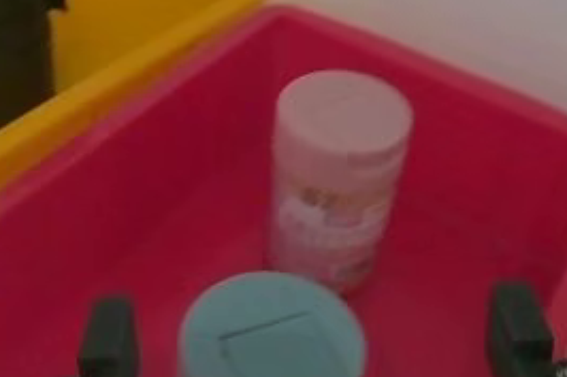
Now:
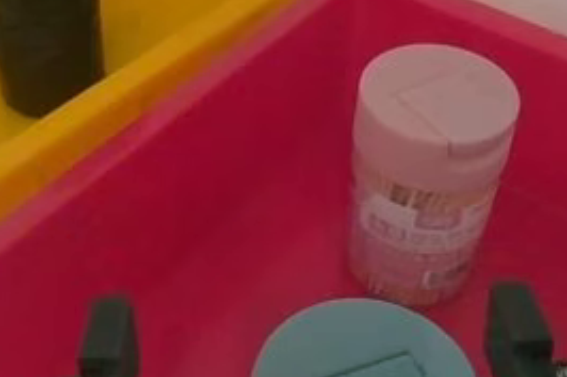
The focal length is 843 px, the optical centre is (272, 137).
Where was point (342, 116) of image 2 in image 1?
[266, 134]
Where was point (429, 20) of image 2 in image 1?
[340, 50]
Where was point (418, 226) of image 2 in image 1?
[327, 225]
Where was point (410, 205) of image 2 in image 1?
[319, 206]
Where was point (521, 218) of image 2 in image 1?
[419, 223]
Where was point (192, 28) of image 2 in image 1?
[135, 54]
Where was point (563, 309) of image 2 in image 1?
[451, 299]
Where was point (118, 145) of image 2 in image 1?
[70, 151]
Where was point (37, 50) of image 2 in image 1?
out of view
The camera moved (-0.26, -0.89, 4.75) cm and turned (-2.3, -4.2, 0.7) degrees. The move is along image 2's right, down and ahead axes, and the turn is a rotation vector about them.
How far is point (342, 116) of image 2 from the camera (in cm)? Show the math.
Same point in image 1: (266, 134)
Lens distortion: small
With the camera's turn undone = (266, 134) rotated by (2.3, 4.2, -0.7) degrees = (328, 100)
Disparity in y = 100 − 116 = -16 px
Pixels from centre = 100 − 137 = -37 px
Depth = (focal length × move down − pixels from centre × move ahead) / disparity = (843 × (-0.89) − (-37) × 4.75) / (-16) = (-750.27 − (-175.75)) / (-16) = -574.52 / (-16) = 35.9 cm
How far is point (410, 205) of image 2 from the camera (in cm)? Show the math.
Same point in image 1: (319, 206)
Lens distortion: small
With the camera's turn undone = (319, 206) rotated by (2.3, 4.2, -0.7) degrees = (382, 171)
Disparity in y = 171 − 205 = -34 px
Pixels from centre = 171 − 137 = 34 px
Depth = (focal length × move down − pixels from centre × move ahead) / disparity = (843 × (-0.89) − 34 × 4.75) / (-34) = (-750.27 − 161.5) / (-34) = -911.77 / (-34) = 26.8 cm
